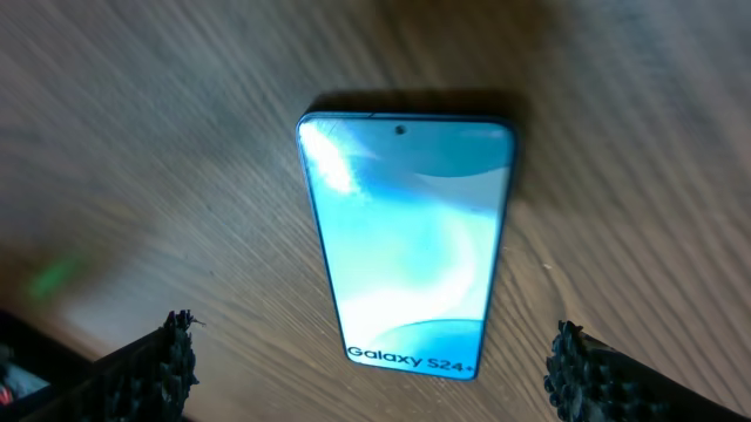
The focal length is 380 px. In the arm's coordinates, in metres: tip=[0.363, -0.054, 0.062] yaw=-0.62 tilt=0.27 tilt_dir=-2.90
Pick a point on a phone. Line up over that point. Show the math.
Phone: at (407, 171)
Going straight down, the gripper lands at: (403, 201)
Error right in the image ≈ 0.001 m
Error up in the image ≈ 0.013 m
Image right, in the arm's axes = (cos(yaw), sin(yaw)) = (cos(-0.62), sin(-0.62)) = (0.814, -0.581)
Image up, in the arm's axes = (-sin(yaw), cos(yaw)) = (0.581, 0.814)
Move = error right × image right + error up × image up = 0.001 × (0.814, -0.581) + 0.013 × (0.581, 0.814) = (0.008, 0.010) m
New position = tip + move = (0.363, -0.054) + (0.008, 0.010) = (0.371, -0.044) m
Length of the move = √(0.008² + 0.010²) = 0.013 m
Already lined up (within 0.02 m)? 0.013 < 0.02, so yes
